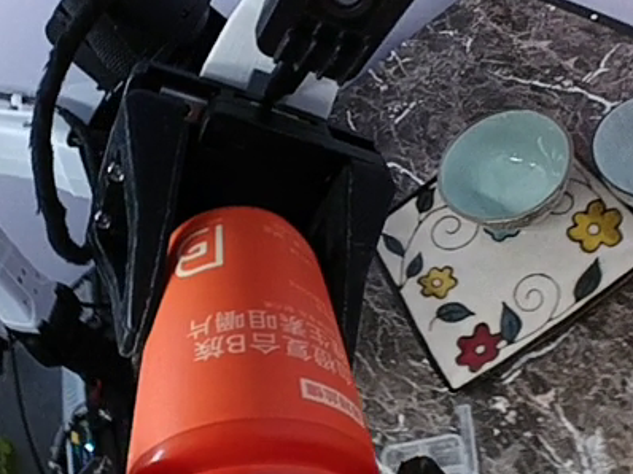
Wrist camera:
the spot at (571, 18) depth: 58.9 centimetres.
depth at the spot at (511, 385): 39.7 centimetres.
line length the spot at (417, 307) to the spot at (185, 5): 32.3 centimetres.
